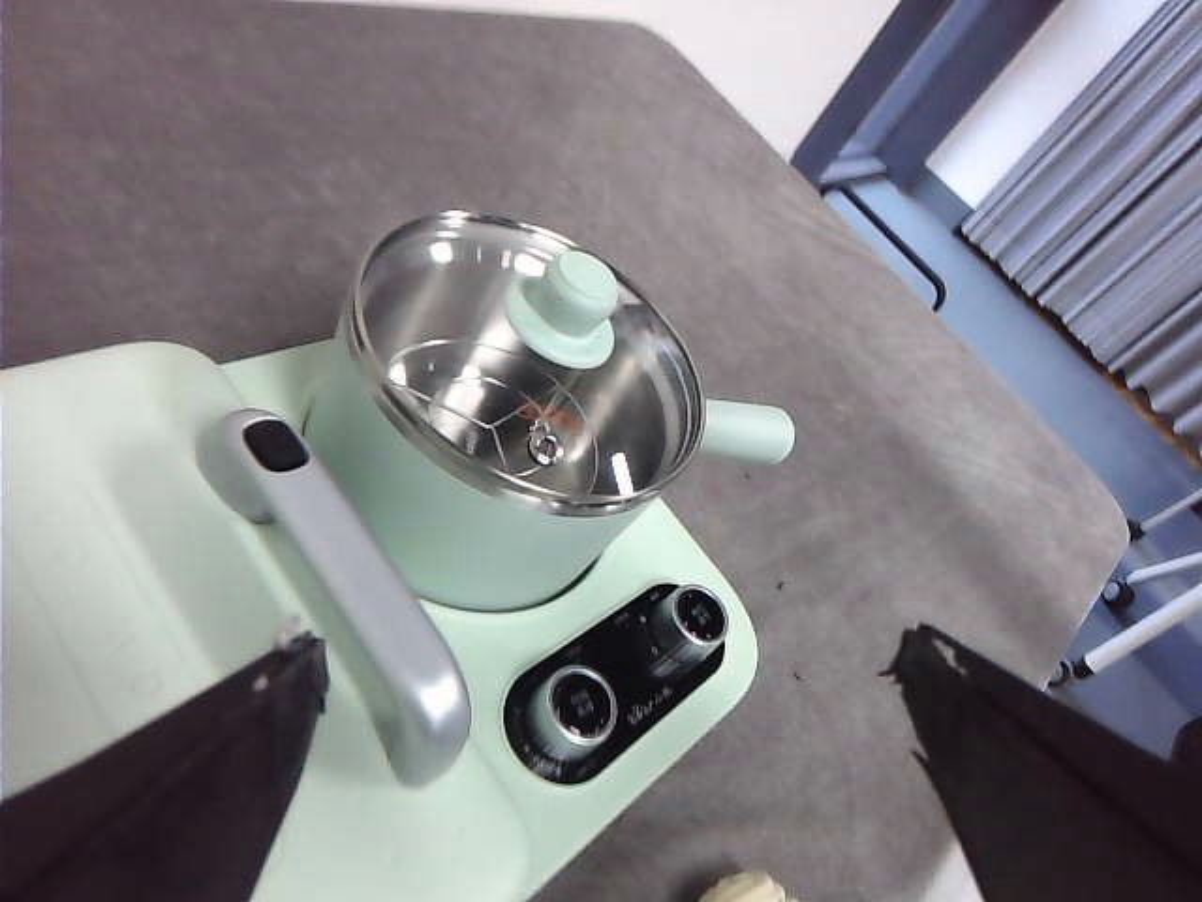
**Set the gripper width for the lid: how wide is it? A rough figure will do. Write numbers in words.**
ten centimetres

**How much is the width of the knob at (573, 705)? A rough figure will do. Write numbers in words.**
four centimetres

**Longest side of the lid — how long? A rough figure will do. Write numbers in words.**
fifteen centimetres

